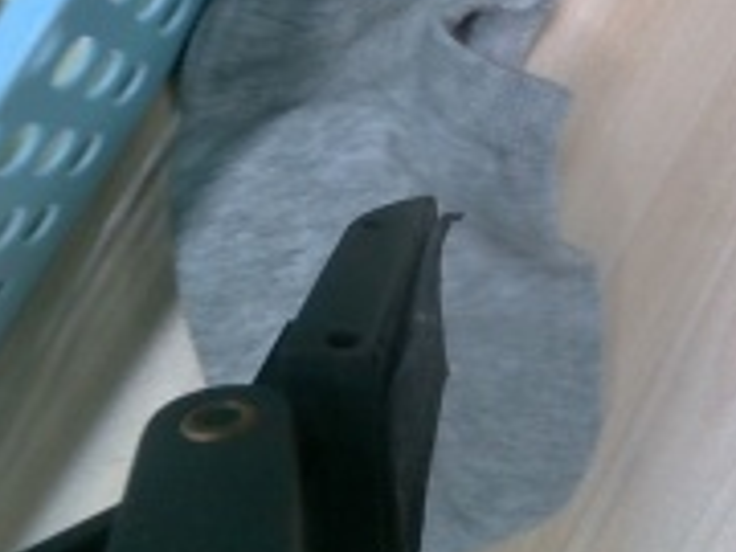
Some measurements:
Prompt: What depth does the camera see pixel (284, 63) at? Answer in centimeters.
Response: 17.9 centimetres

Prompt: Depth of the grey sock at pixel (370, 132) from the viewer? Answer in centimeters.
Response: 17.6 centimetres

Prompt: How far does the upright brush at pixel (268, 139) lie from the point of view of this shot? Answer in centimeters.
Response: not visible

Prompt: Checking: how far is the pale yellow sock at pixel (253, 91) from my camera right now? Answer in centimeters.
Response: no pale yellow sock in this image

